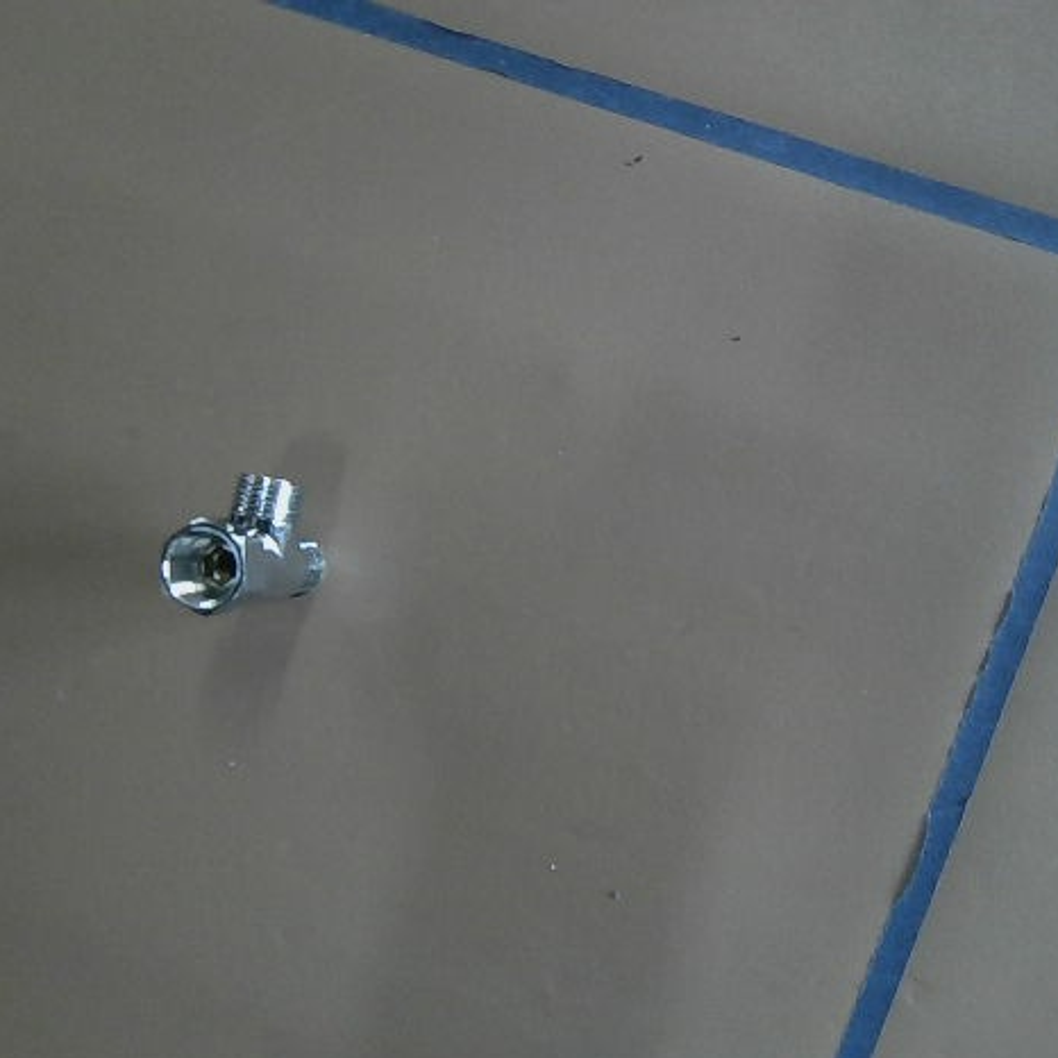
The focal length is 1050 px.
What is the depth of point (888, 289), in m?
0.322
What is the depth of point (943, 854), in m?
0.318
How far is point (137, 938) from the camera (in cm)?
34.5
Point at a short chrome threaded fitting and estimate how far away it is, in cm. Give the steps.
Pixel: (244, 557)
Edges: (161, 558), (294, 530)
Size in the image = sqrt((294 - 161)^2 + (558 - 530)^2) = 136 px
Physical size ≈ 3.8 cm
Depth = focal length * physical size / size in the image = 1050 * 3.8 / 136 = 29.3 cm
